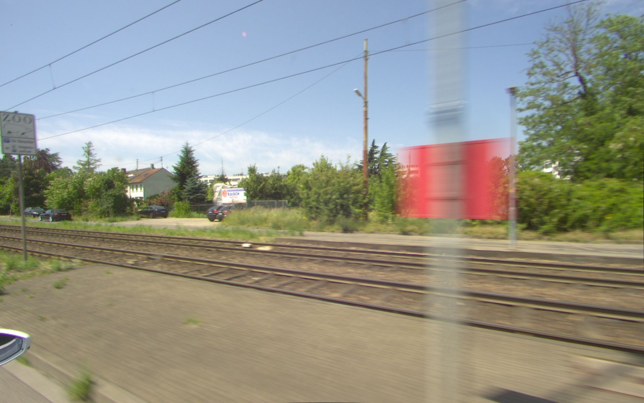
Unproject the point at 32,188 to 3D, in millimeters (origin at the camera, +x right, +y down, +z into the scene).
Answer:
(-45483, -2804, 51662)

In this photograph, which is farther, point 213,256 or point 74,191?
point 74,191

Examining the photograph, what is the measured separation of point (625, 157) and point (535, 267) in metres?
15.6

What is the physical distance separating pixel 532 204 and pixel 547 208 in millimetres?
627

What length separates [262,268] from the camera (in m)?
7.90

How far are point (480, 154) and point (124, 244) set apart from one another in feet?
50.5

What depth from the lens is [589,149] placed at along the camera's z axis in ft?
68.7

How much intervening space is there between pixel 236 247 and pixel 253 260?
3.57 metres

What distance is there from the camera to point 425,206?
198cm

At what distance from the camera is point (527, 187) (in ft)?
47.3

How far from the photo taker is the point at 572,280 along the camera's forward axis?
21.0 ft

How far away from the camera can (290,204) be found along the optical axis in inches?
1381

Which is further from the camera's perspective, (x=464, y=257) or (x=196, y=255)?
(x=196, y=255)

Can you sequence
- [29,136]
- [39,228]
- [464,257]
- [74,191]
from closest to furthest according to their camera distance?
[29,136] < [464,257] < [39,228] < [74,191]

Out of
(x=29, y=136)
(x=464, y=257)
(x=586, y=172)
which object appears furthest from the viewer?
(x=586, y=172)

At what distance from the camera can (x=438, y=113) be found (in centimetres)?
176

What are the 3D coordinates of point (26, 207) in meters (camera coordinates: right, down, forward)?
(-45.97, -0.03, 51.10)

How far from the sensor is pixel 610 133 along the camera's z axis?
1943 cm

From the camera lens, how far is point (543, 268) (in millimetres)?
7874

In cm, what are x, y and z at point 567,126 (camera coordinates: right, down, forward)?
(1658, -525, 2231)

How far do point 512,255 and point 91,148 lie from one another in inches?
3071

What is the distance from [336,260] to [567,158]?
19818 millimetres

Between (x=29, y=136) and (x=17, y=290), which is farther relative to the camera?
(x=29, y=136)
